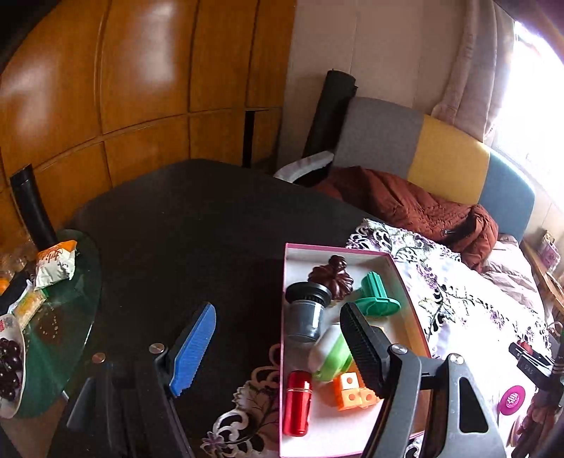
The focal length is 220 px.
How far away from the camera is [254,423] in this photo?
0.163 meters

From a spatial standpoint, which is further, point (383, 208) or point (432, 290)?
point (383, 208)

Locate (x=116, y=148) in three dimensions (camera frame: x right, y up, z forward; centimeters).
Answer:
(-55.0, 33.6, 53.2)

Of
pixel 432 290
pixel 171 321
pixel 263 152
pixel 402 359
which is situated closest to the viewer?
pixel 402 359

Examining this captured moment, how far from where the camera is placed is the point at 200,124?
31.77 inches

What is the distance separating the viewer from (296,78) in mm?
1097

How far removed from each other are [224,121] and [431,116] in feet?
3.587

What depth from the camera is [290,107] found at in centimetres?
123.1

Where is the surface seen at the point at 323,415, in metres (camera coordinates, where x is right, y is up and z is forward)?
(0.048, -0.176, 0.171)

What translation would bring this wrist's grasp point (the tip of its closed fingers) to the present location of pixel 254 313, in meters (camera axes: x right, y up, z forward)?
(-0.030, -0.053, 0.142)

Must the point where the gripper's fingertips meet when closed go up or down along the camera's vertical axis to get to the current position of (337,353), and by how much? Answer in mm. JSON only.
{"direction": "down", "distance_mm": 67}

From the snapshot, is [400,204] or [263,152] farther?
[263,152]

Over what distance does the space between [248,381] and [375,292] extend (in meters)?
0.196

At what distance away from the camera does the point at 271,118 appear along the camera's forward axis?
46.98 inches

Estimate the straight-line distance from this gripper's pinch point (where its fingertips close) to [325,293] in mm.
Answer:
130

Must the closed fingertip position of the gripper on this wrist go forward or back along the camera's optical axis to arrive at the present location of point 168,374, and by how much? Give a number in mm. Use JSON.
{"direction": "back", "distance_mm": 69}

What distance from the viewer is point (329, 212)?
495 millimetres

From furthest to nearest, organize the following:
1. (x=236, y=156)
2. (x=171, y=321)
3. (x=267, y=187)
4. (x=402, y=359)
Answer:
(x=236, y=156), (x=267, y=187), (x=171, y=321), (x=402, y=359)

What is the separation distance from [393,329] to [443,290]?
184 mm

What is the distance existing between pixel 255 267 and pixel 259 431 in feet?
0.772

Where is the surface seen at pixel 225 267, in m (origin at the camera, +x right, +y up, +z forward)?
(-0.081, -0.034, 0.331)

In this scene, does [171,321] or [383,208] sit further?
[383,208]

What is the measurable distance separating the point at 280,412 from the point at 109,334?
0.786ft

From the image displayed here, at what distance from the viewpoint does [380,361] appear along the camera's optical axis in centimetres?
6.6

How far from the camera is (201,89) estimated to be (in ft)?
2.299

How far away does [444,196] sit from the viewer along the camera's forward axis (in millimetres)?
739

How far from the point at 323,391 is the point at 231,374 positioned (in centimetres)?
10.3
